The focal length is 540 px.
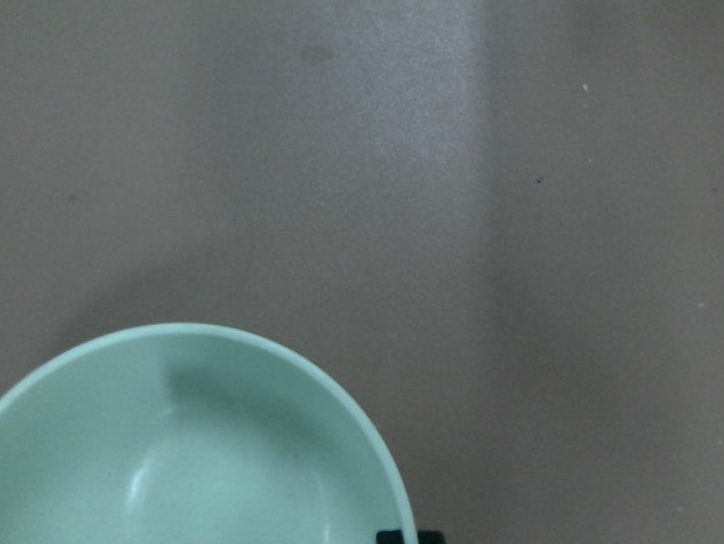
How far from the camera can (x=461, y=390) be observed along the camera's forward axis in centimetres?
20.2

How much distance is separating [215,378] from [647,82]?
204 millimetres

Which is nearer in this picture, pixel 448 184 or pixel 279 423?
pixel 279 423

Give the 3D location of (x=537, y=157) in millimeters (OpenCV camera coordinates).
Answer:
(70, -45, 214)

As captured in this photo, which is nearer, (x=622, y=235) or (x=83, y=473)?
(x=83, y=473)

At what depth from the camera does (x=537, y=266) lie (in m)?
0.208

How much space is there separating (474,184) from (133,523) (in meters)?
0.176

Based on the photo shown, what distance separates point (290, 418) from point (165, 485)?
0.052 metres

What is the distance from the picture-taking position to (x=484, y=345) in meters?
0.204

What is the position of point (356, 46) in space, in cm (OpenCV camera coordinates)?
(-0.2, -9.3, 22.0)

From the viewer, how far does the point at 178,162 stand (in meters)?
0.214

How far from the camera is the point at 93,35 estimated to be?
22.1cm

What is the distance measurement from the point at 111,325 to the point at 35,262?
0.129 feet

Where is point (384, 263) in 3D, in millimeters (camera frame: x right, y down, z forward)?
(9, -3, 208)

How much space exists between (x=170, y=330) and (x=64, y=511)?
7.2 cm

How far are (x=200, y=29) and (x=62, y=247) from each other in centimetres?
10.4

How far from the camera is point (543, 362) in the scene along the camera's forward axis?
20.4cm

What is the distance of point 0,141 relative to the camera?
0.215m

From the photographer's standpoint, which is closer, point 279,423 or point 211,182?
point 279,423

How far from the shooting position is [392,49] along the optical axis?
22.0 centimetres

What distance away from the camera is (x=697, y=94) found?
21.7 centimetres
